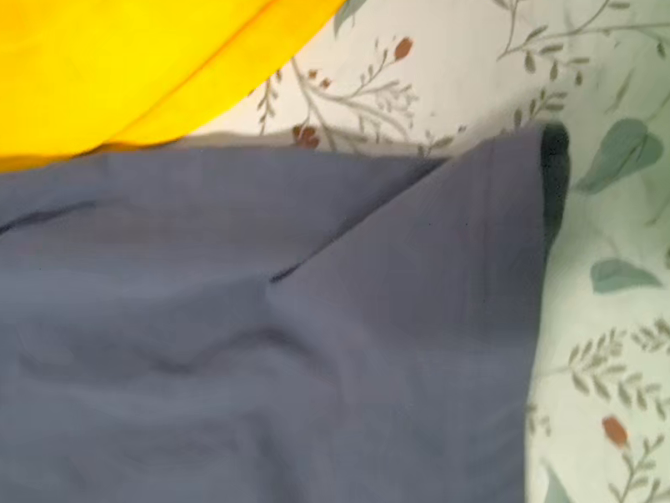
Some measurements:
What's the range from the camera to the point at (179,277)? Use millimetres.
234 mm
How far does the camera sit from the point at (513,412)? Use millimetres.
188 mm
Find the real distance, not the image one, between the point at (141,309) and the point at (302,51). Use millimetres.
118 mm
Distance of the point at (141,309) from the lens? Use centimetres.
23.8 cm
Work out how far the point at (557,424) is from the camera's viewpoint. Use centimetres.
18.4 cm
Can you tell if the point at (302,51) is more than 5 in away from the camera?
yep
